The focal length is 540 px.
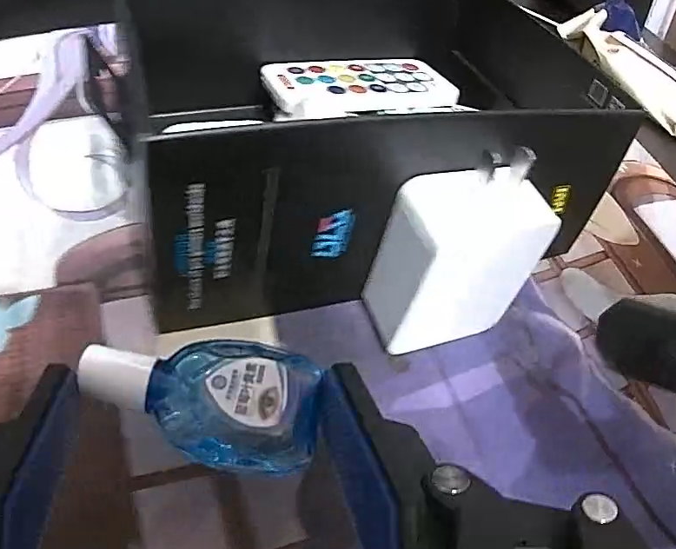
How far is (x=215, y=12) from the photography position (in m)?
0.194

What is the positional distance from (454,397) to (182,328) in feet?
0.288

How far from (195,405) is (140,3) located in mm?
156

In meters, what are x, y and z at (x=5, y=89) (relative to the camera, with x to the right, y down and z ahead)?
(-0.167, -0.096, 0.223)

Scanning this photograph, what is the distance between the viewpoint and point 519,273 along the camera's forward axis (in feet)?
0.506

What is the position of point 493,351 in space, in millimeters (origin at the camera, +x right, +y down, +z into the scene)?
(55, 26, 179)

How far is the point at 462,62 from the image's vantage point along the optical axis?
0.826ft

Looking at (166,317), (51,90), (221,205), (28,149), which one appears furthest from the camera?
(51,90)

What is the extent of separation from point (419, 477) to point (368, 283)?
86 millimetres

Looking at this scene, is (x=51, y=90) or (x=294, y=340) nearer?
(x=294, y=340)

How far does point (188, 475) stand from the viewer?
0.131 meters

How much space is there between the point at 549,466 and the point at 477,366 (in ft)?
0.140

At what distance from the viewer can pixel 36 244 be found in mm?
166

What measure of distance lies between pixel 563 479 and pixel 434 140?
112 mm

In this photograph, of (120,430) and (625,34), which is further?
(625,34)

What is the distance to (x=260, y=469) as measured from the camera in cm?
11.2

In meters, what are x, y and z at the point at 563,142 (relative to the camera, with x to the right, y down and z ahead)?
(0.073, -0.039, 0.155)

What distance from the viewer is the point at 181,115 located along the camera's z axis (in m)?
0.224

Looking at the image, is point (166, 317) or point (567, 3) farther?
point (567, 3)

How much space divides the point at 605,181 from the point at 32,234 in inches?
8.46

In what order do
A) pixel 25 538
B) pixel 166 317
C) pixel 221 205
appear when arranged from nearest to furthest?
pixel 25 538 < pixel 221 205 < pixel 166 317

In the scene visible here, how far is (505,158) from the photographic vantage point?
0.486 ft

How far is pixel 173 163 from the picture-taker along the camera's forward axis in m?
0.107
